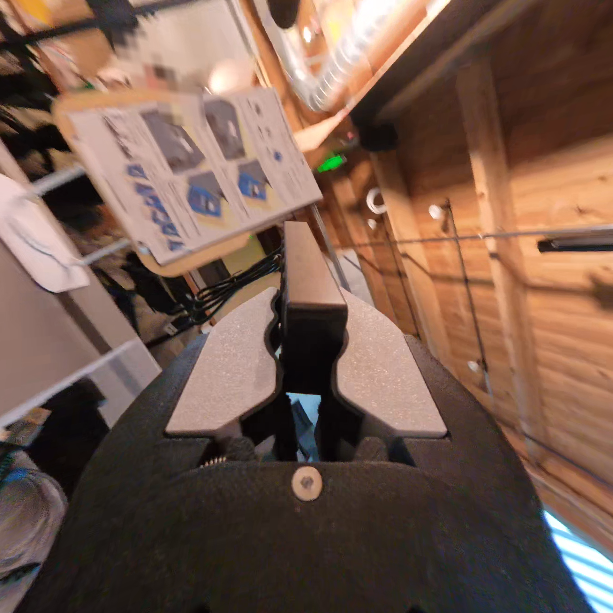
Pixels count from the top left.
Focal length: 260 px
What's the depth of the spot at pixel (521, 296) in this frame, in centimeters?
256.9 centimeters
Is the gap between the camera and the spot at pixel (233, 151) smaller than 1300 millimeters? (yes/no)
yes
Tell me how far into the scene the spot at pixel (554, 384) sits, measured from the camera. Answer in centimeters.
279.3 centimeters
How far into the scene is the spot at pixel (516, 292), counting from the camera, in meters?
2.529 meters
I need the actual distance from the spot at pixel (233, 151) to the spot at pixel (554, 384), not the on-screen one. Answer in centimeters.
380.6 centimeters
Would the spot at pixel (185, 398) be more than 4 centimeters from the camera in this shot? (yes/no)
yes
